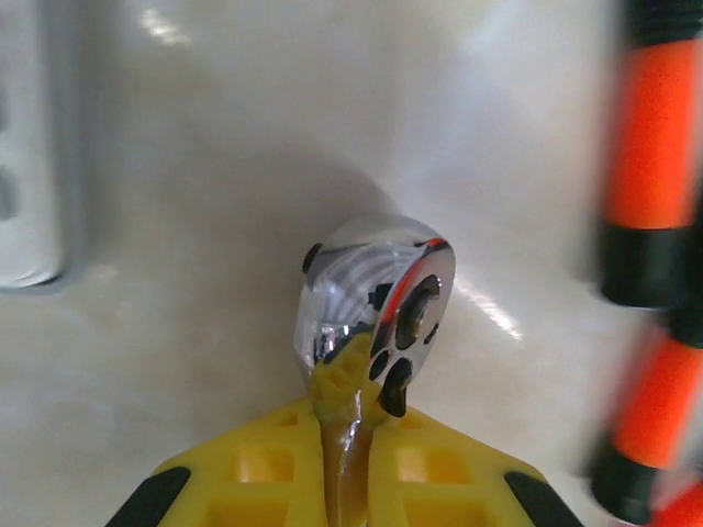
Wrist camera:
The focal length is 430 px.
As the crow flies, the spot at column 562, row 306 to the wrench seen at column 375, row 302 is 0.056 metres.
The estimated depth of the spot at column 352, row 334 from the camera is 0.069 metres.
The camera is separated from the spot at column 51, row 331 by 0.081 metres.
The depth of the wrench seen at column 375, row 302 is 0.068 metres.
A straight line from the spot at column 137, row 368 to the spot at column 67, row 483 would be 0.033 metres long.
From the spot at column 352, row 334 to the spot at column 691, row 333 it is 0.081 metres.
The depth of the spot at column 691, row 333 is 0.096 metres.
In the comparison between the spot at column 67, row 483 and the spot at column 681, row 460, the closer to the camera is the spot at column 67, row 483.
